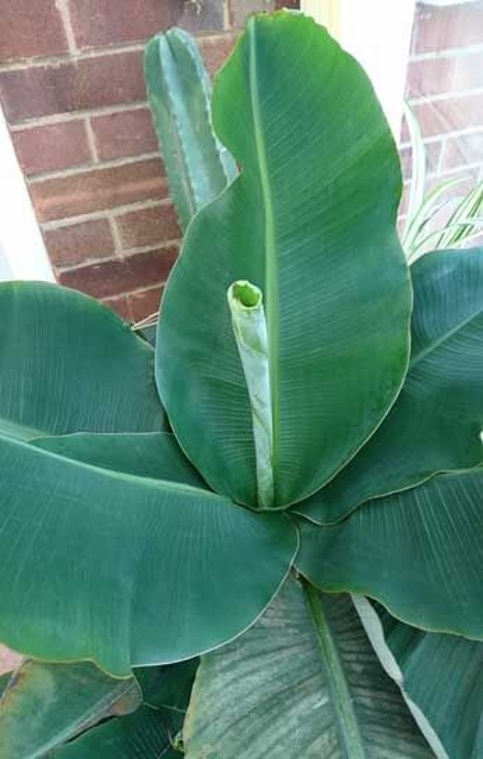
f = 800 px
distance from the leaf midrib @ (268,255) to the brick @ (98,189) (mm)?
Roughly 646 mm.

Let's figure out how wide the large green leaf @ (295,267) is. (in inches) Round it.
Roughly 9 in.

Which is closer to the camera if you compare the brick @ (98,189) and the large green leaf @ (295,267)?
The large green leaf.

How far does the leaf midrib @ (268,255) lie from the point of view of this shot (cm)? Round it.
Roughly 82 cm.

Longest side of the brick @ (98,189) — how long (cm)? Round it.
Roughly 23 cm.

